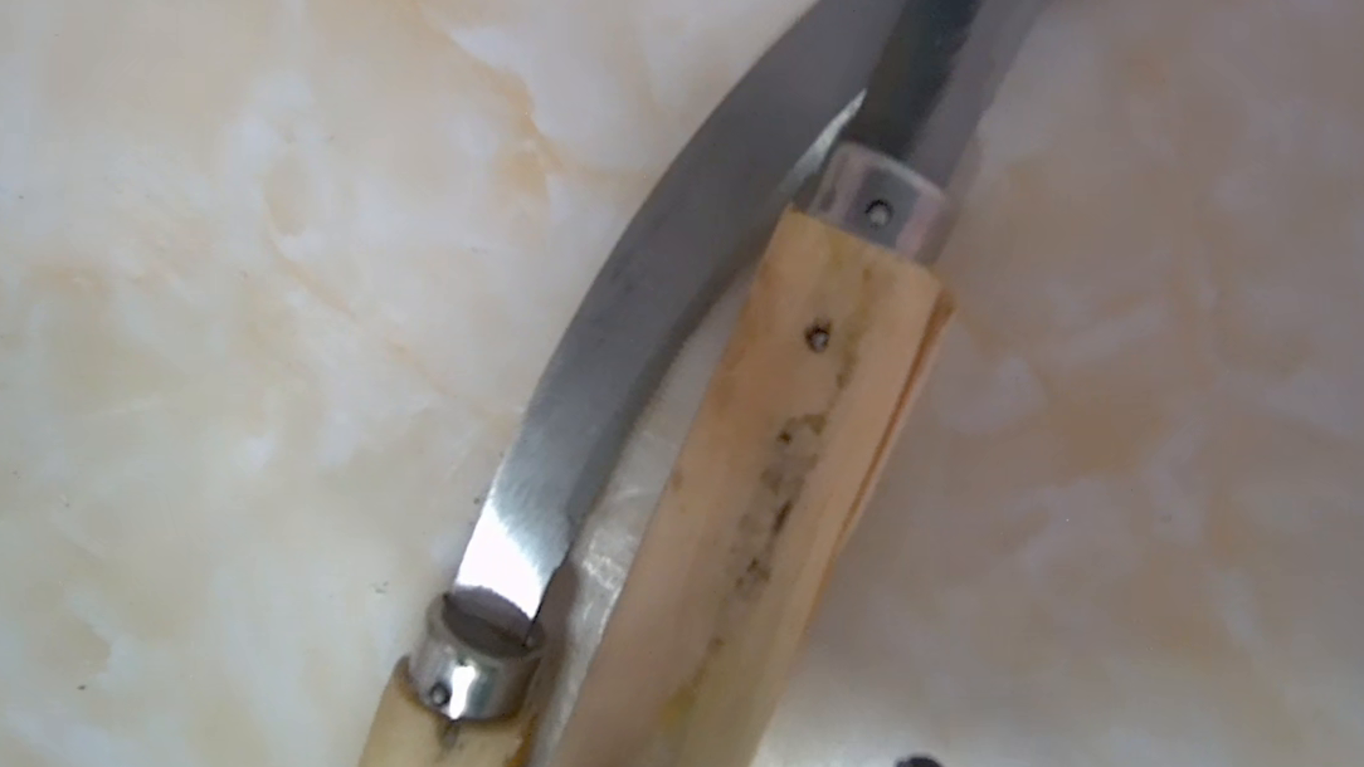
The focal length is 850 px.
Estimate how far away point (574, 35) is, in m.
0.12
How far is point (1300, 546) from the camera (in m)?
0.10
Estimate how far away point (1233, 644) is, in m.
0.10
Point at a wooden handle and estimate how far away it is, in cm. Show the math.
Position in the image: (844, 314)
Endpoints: (604, 637), (774, 709)
Size in the image = sqrt((774 - 604)^2 + (709 - 637)^2) = 185 px
Actual size: about 2.1 cm
Depth = focal length * actual size / size in the image = 850 * 2.1 / 185 = 9.6 cm
